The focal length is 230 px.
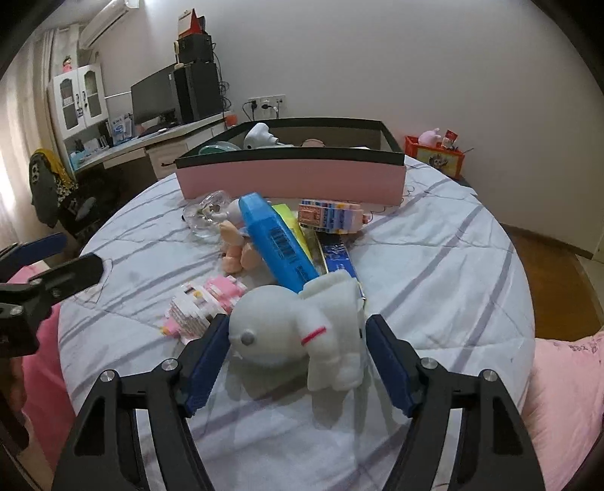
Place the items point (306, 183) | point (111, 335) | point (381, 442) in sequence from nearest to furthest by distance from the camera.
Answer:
point (381, 442) → point (111, 335) → point (306, 183)

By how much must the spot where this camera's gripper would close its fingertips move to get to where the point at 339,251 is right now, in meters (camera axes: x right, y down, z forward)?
(0.029, -0.042, 0.035)

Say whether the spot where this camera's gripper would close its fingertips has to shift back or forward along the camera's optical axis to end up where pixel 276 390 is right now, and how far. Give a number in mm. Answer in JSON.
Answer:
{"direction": "back", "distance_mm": 26}

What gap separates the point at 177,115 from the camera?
102.9cm

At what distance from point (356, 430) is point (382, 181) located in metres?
0.217

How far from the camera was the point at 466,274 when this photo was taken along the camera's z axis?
14.7 centimetres

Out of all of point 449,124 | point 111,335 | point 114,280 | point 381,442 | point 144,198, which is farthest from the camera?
point 449,124

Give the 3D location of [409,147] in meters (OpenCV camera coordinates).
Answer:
(0.613, -0.606, 1.061)

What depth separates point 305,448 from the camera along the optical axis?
0.258 feet

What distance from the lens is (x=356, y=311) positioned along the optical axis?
9.0cm

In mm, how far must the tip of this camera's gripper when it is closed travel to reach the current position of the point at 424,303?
82

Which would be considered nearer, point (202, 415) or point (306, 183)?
point (202, 415)

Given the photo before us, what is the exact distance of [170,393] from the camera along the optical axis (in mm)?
57

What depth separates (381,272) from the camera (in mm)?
159

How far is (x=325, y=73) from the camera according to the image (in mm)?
1012

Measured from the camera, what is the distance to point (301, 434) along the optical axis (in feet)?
0.277

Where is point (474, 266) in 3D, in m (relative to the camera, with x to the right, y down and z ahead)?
(0.146, 0.006, 0.151)

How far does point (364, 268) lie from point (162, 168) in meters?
1.300

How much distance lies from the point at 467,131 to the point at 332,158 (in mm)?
1432

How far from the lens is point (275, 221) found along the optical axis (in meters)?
0.155

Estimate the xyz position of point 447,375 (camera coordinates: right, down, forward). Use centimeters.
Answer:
(5.2, 4.1, 6.1)

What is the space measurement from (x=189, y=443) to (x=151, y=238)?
230 mm

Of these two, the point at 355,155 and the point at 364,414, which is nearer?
the point at 364,414

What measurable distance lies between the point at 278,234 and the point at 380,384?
0.354ft

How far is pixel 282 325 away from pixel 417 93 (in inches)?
57.57

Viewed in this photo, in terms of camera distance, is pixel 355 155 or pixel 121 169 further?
pixel 121 169

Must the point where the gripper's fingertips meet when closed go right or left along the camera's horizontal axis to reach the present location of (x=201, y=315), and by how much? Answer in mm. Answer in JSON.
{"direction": "left", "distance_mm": 53}
